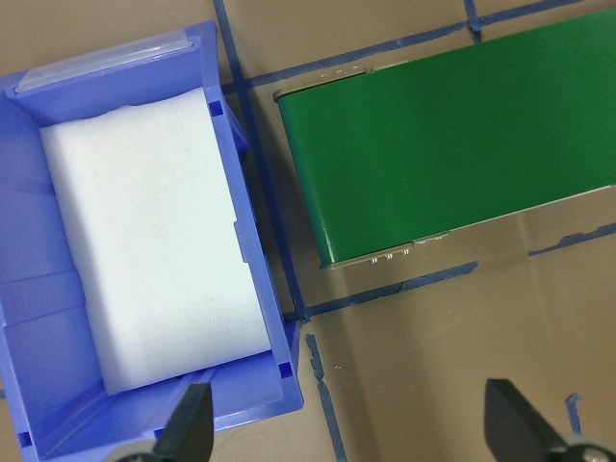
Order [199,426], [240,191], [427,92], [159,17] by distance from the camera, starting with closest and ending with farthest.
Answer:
1. [199,426]
2. [240,191]
3. [427,92]
4. [159,17]

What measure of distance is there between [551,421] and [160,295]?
1.338ft

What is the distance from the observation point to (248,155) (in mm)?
448

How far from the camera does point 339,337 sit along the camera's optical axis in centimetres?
45.0

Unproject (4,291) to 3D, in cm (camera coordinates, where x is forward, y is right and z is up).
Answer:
(32.9, -22.8, -4.4)

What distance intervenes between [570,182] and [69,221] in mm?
448

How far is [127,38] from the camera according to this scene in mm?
447

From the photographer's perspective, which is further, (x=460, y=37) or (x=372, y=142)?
(x=460, y=37)

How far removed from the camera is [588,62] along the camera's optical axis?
38.0 centimetres

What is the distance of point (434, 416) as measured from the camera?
45.0cm

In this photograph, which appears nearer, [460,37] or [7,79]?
[7,79]

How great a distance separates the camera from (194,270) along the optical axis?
417mm

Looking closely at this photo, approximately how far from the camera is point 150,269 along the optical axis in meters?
0.416

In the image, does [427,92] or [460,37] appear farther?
[460,37]

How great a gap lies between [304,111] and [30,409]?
0.312 m

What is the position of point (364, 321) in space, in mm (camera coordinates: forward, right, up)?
(450, 53, -91)

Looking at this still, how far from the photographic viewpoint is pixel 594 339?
1.475ft

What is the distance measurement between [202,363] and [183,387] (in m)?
0.027

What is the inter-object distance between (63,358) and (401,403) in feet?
1.039

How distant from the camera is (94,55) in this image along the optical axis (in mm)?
391

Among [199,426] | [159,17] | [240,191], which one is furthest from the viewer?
[159,17]

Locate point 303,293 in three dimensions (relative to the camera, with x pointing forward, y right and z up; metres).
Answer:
(0.449, -0.008, -0.062)

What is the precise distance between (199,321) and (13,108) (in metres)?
0.249
